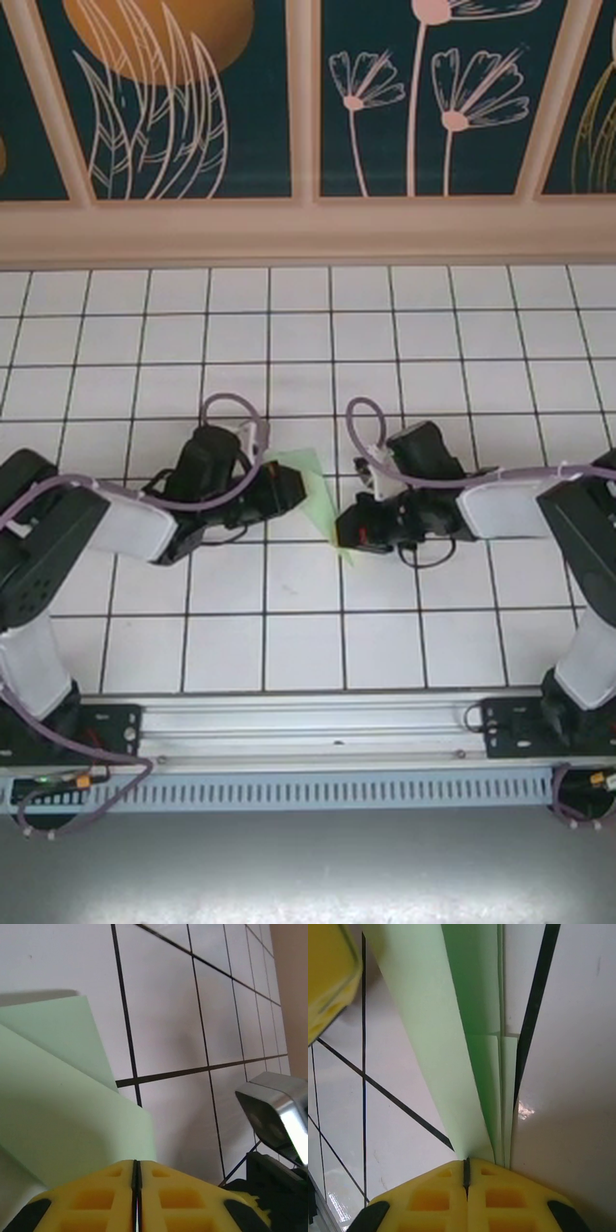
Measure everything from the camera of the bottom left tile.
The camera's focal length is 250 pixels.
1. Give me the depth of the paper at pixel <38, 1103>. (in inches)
3.7
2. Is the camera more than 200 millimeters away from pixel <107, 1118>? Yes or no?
No.
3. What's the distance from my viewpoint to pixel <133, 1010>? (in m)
0.150
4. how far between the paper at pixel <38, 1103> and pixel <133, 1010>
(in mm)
82
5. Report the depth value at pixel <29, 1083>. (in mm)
92
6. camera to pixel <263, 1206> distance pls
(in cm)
14.2
